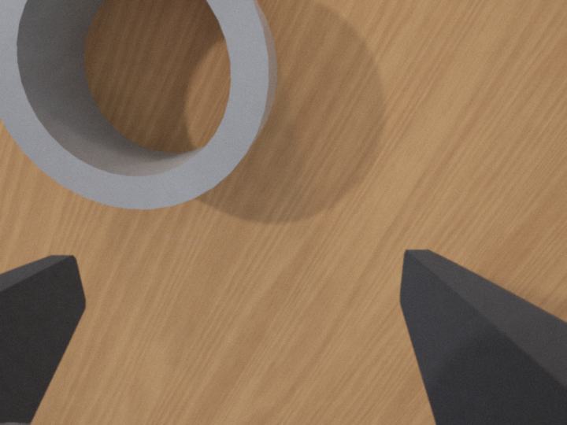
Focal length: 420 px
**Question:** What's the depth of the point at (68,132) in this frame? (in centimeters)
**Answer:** roughly 17 cm

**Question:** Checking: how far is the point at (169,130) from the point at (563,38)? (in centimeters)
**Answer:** roughly 18 cm

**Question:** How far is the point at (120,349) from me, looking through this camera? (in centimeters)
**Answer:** roughly 25 cm

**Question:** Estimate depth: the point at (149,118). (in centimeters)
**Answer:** roughly 20 cm

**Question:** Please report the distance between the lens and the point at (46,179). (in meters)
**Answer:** roughly 0.21 m

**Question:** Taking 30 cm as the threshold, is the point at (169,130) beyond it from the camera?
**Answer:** nope

